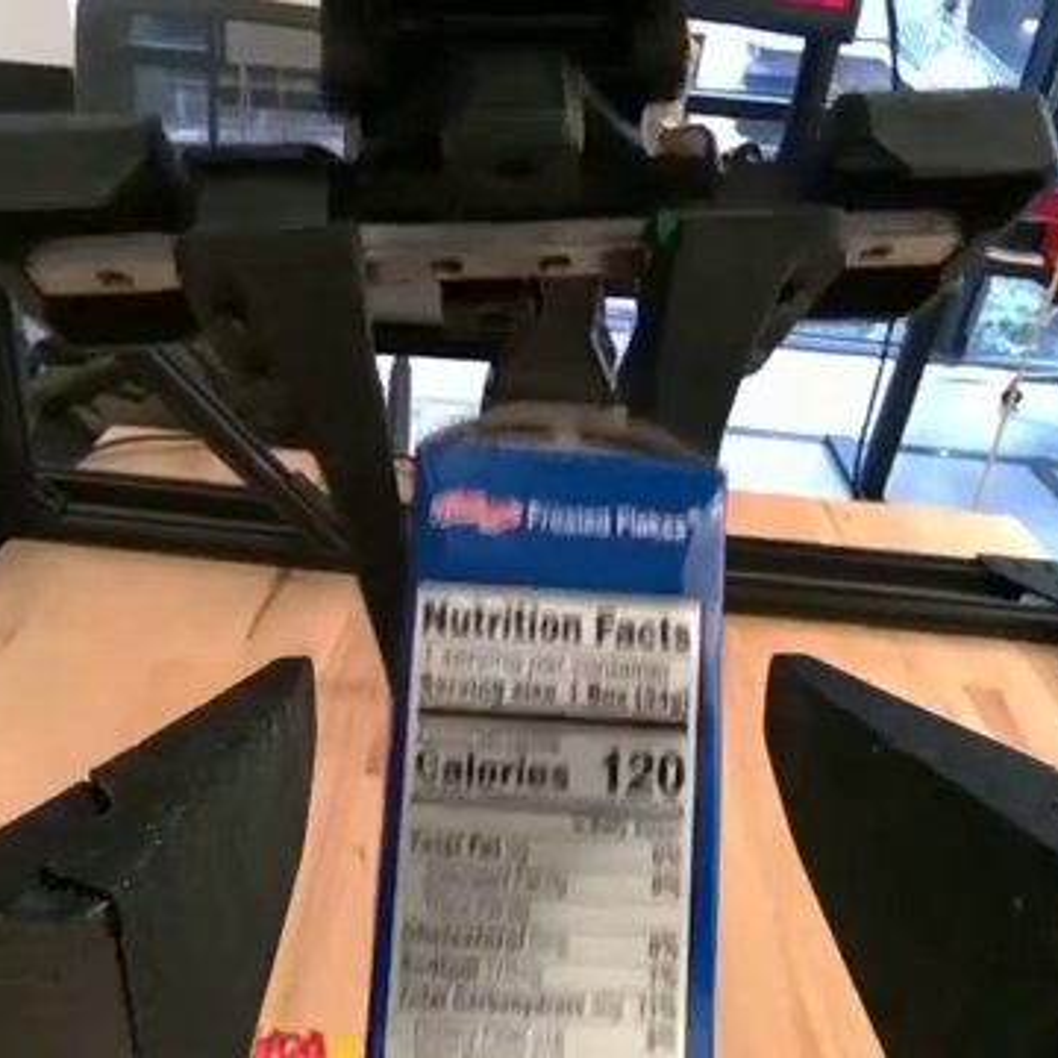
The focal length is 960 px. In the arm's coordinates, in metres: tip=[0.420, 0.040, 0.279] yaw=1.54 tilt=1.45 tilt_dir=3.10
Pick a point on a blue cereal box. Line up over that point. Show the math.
Blue cereal box: at (545, 959)
Going straight down, the gripper lands at: (538, 790)
Gap right in the picture ≈ 0.002 m
Gap up in the picture ≈ -0.011 m
Picture right, in the arm's axes = (cos(yaw), sin(yaw)) = (cos(1.54), sin(1.54)) = (0.031, 1.000)
Picture up, in the arm's axes = (-sin(yaw), cos(yaw)) = (-1.000, 0.031)
Move = gap right × picture right + gap up × picture up = 0.002 × (0.031, 1.000) + (-0.011) × (-1.000, 0.031) = (0.011, 0.002) m
Target = tip + move = (0.420, 0.040) + (0.011, 0.002) = (0.431, 0.042) m
Distance to move = √(0.011² + 0.002²) = 0.011 m
Lined up already (within 0.02 m)? 0.011 < 0.02, so yes
